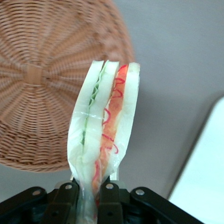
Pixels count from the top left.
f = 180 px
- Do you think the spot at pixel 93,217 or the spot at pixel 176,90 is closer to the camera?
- The spot at pixel 93,217
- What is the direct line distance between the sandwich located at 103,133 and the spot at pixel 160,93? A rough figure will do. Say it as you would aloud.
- One hundred eighty-seven millimetres
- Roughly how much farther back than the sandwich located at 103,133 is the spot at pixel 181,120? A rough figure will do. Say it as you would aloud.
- One hundred seventy-two millimetres
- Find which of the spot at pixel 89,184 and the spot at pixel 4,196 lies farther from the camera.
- The spot at pixel 4,196
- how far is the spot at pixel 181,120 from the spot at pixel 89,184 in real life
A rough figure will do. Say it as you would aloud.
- Two hundred twenty-eight millimetres
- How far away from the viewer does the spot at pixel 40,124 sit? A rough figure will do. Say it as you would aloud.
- Three hundred one millimetres
